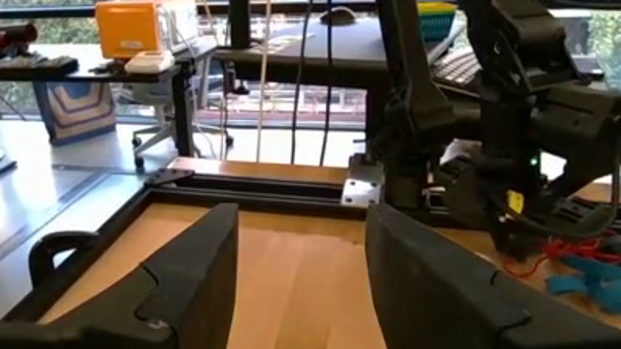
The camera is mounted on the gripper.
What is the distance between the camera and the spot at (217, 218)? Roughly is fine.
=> 4in
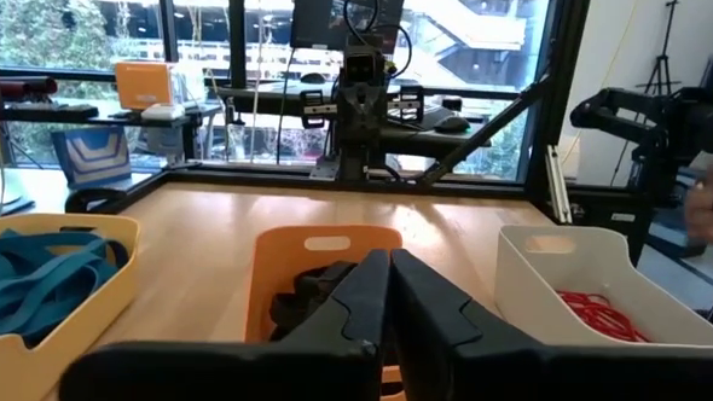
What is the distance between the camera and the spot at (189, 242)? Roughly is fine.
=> 21in
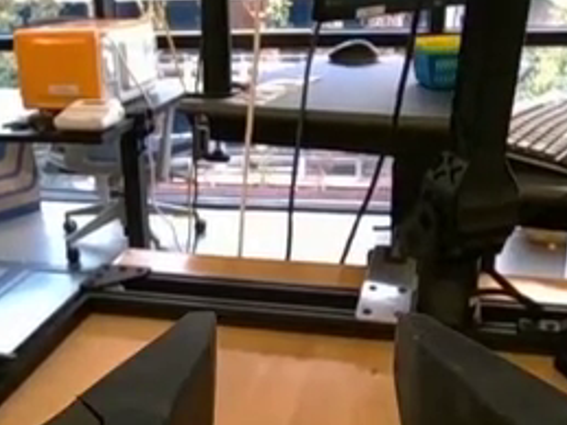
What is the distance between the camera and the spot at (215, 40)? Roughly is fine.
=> 44in
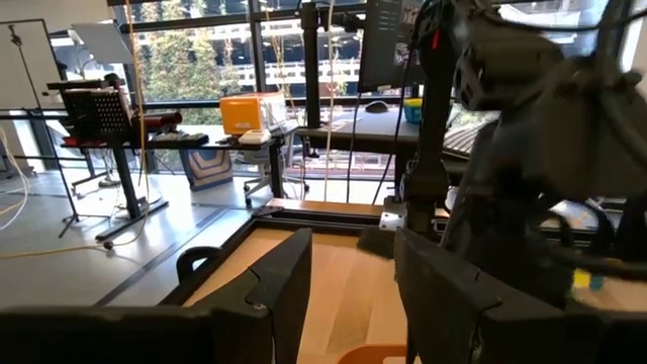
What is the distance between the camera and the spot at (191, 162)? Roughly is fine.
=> 135in
